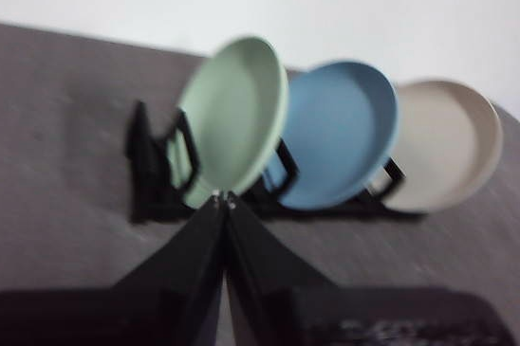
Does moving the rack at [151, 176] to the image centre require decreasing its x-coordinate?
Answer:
No
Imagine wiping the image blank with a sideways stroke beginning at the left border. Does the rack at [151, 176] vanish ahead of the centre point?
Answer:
Yes
